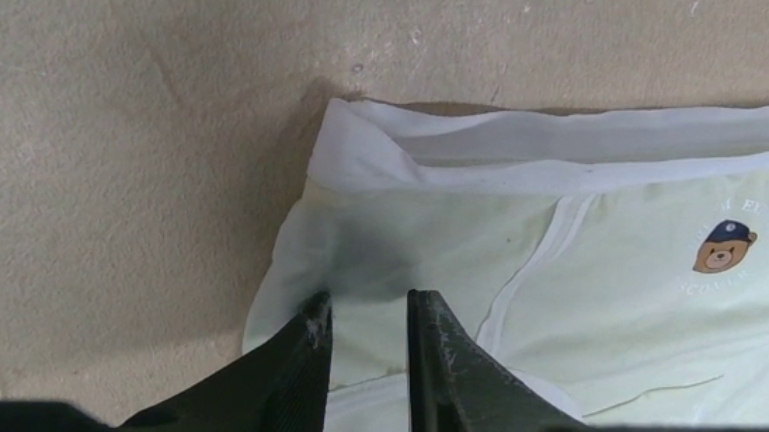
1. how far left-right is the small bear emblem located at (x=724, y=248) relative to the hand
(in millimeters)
Should be 110 mm to the right.
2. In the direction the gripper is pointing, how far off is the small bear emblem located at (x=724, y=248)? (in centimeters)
Approximately 4.0 cm.
